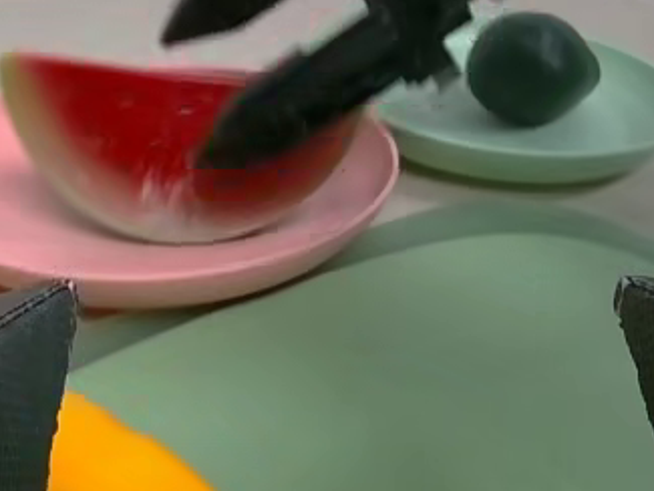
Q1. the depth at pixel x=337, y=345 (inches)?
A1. 10.0

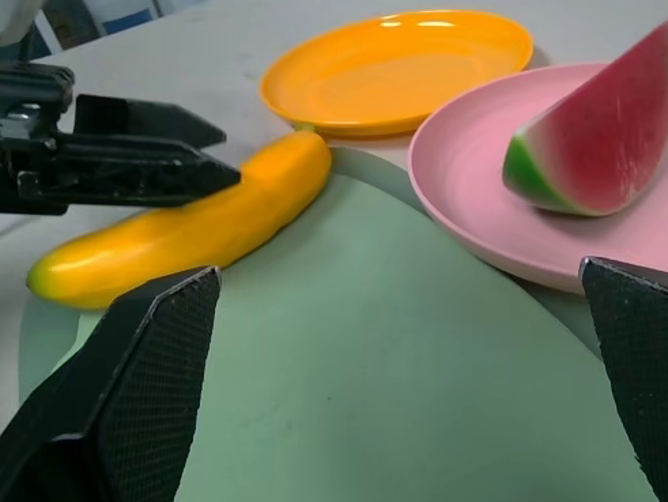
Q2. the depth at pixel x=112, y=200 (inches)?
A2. 9.6

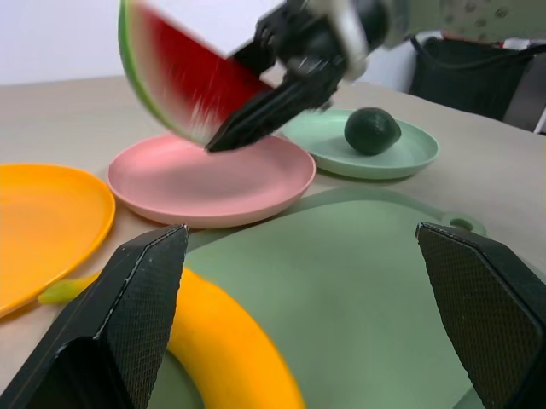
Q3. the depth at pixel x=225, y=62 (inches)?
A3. 8.8

